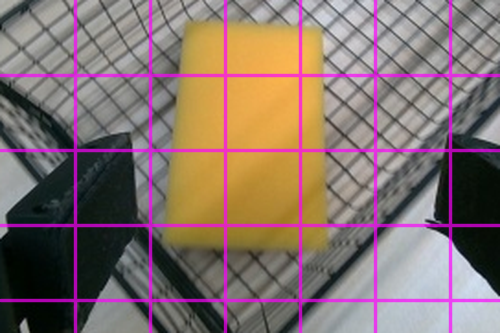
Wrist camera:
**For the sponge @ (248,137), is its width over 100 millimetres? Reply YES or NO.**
NO.

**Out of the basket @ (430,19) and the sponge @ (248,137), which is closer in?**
The sponge.

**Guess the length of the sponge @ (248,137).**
Approx. 106 millimetres.

